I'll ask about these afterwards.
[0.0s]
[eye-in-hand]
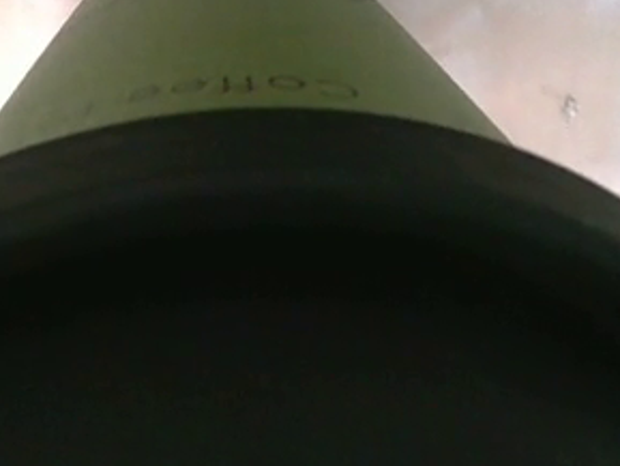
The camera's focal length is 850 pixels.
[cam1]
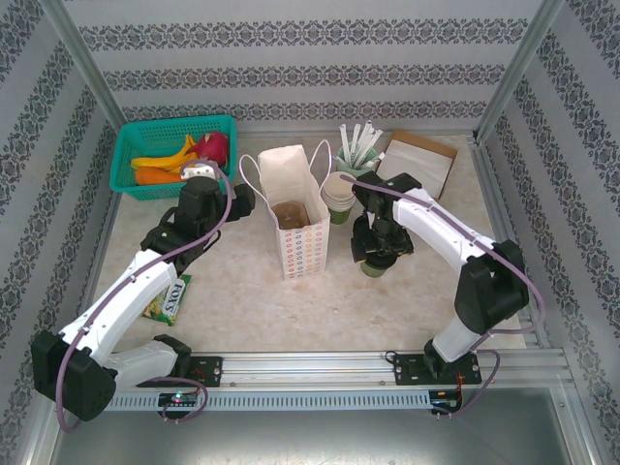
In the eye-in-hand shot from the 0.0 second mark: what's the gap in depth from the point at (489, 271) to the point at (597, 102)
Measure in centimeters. About 12.7 centimeters.
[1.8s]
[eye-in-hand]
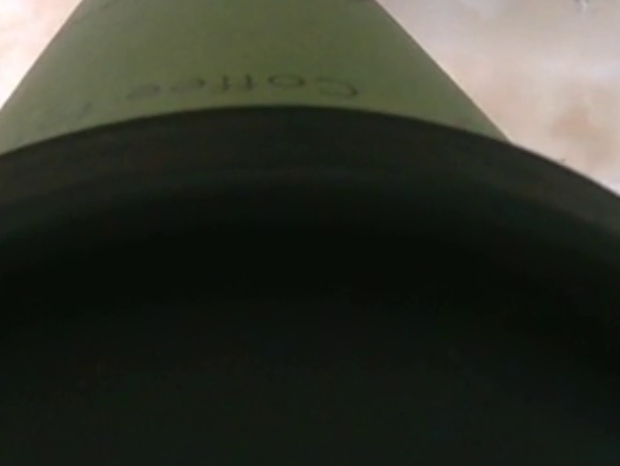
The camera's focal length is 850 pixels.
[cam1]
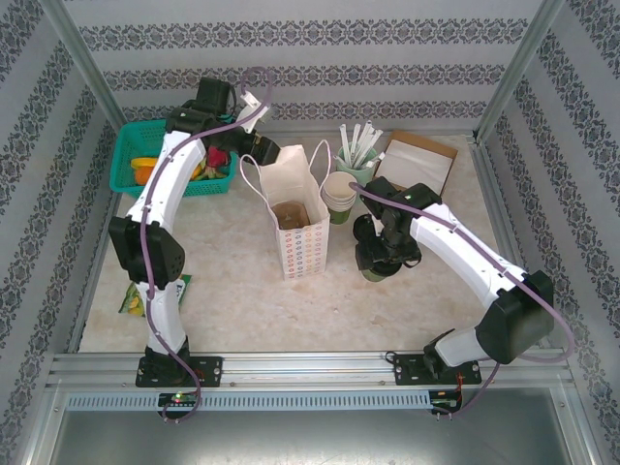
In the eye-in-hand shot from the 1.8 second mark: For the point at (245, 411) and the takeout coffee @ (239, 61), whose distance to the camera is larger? The takeout coffee @ (239, 61).
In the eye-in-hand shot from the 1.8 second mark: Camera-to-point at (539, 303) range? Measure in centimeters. About 6.7 centimeters.
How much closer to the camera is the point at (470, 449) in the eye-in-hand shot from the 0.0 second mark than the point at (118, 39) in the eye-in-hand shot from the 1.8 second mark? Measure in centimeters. 4.0 centimeters.
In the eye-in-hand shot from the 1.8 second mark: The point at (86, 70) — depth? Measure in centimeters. About 8.6 centimeters.
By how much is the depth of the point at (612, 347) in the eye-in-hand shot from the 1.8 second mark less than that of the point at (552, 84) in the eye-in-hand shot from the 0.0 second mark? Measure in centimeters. 11.8 centimeters.
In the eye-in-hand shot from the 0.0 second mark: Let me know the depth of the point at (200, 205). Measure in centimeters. About 5.4 centimeters.
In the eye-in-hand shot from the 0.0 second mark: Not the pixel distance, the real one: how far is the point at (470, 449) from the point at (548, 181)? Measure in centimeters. About 2.0 centimeters.
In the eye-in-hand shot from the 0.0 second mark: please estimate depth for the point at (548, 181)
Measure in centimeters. About 6.2 centimeters.
